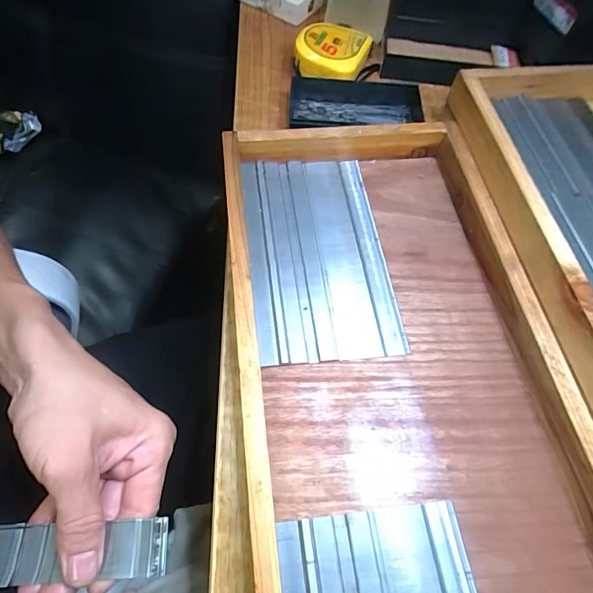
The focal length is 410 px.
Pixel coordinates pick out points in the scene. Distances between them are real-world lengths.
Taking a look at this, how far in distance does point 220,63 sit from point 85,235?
388 millimetres

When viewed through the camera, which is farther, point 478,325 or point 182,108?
point 182,108

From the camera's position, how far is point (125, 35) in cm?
70.5

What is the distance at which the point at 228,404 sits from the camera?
0.860ft

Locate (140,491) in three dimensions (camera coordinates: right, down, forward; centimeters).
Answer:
(-9.1, 11.4, 23.7)

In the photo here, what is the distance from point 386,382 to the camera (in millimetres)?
273

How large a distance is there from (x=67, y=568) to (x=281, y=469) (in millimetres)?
124

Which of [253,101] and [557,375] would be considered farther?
[253,101]

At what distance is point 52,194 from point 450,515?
83.2 cm

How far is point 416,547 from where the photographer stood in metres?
0.229

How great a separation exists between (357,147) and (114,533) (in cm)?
33.2

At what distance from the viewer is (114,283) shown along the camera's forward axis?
707mm

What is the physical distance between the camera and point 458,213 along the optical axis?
343mm

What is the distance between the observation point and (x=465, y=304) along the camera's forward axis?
1.004 feet

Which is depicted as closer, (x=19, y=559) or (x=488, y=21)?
(x=19, y=559)

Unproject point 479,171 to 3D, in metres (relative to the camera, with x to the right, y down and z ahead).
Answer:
(0.141, -0.096, 0.323)

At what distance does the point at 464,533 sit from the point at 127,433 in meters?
0.202

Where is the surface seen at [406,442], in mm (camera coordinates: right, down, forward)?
(67, 90, 256)

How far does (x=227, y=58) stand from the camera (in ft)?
2.290

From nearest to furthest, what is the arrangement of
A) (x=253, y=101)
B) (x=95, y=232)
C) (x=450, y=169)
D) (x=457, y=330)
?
1. (x=457, y=330)
2. (x=450, y=169)
3. (x=253, y=101)
4. (x=95, y=232)

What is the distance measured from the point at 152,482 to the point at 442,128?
1.137ft

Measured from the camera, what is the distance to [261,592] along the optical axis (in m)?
0.190

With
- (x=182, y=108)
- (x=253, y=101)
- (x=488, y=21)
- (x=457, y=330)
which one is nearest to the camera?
(x=457, y=330)
